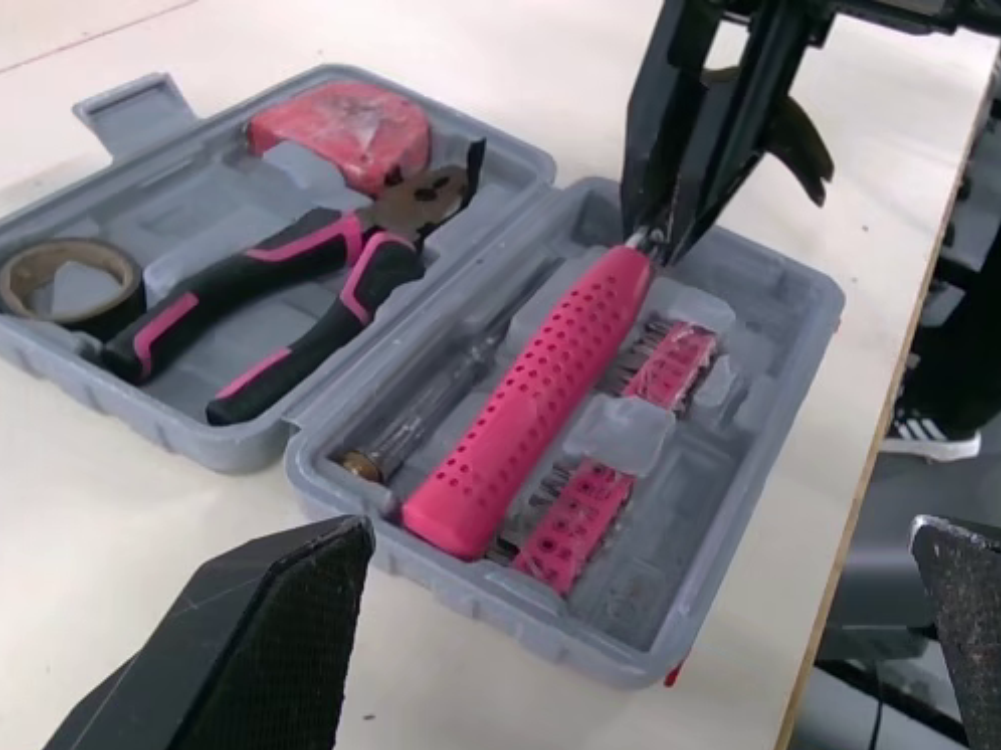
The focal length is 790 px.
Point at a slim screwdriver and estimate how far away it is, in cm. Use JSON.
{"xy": [439, 393], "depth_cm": 24.8}
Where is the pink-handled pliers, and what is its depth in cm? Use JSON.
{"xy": [230, 284], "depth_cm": 25.5}
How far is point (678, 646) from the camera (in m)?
0.198
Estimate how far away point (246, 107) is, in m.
0.310
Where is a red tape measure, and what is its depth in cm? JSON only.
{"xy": [338, 131], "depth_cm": 31.2}
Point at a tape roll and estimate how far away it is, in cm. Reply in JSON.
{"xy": [53, 272], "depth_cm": 24.9}
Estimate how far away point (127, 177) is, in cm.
27.5
